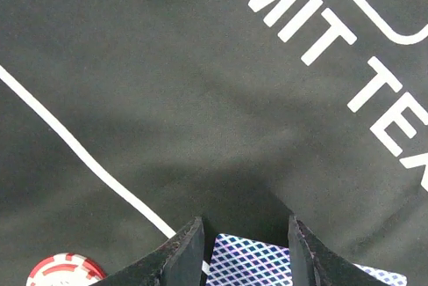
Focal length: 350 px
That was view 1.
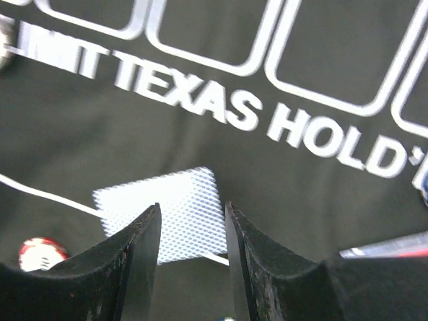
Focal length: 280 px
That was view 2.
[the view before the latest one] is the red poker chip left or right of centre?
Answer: left
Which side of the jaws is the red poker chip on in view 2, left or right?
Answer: left
